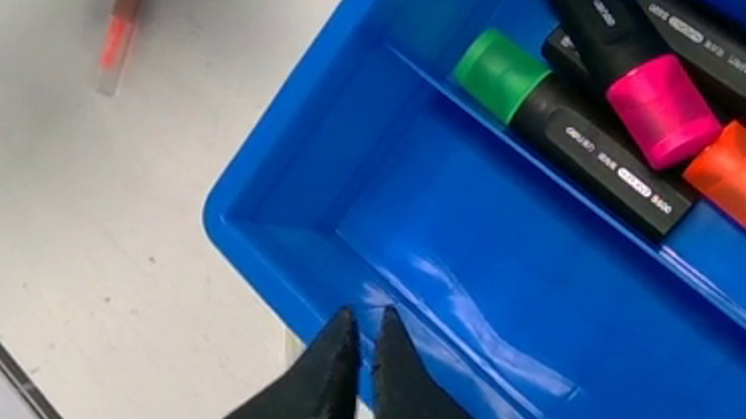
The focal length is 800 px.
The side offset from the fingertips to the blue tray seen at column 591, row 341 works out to 0.08 metres right.
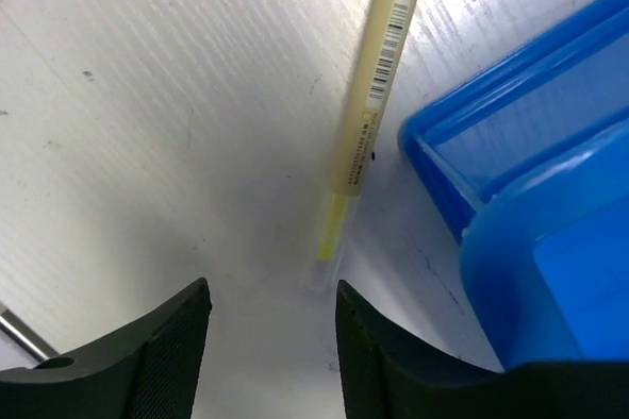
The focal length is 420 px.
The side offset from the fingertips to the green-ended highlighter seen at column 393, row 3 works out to 0.03 metres right.
